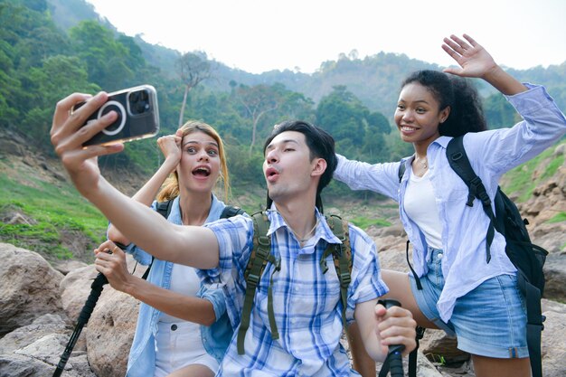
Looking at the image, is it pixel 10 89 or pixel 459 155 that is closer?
pixel 459 155

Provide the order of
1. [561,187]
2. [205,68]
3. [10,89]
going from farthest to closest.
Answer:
[205,68] → [10,89] → [561,187]

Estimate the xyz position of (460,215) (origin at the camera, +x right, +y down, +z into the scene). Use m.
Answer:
(0.91, 0.14, 2.24)

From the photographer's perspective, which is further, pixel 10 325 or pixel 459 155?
pixel 10 325

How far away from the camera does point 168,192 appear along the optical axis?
9.49 feet

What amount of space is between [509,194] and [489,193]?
694 inches

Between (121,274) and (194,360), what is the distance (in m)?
0.59

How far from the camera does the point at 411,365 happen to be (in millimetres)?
2180

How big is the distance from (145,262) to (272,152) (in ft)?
3.08

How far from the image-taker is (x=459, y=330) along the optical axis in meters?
2.25

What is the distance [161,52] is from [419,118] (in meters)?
84.1

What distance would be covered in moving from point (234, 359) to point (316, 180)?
93 centimetres

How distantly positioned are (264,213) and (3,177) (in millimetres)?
18237

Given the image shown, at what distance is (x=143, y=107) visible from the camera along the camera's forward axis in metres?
1.35

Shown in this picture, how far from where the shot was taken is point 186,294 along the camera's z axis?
231 cm

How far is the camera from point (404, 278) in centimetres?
257

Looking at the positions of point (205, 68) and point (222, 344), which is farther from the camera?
point (205, 68)

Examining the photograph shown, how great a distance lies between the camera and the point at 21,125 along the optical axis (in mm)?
22047

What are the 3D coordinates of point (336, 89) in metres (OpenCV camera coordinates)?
(6.95, -12.73, 56.69)

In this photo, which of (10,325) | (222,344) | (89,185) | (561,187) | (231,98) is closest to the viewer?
(89,185)

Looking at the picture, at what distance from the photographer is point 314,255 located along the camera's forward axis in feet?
6.45

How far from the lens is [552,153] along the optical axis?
16891mm

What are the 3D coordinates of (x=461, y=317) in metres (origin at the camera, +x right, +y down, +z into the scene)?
(0.91, 0.66, 2.23)
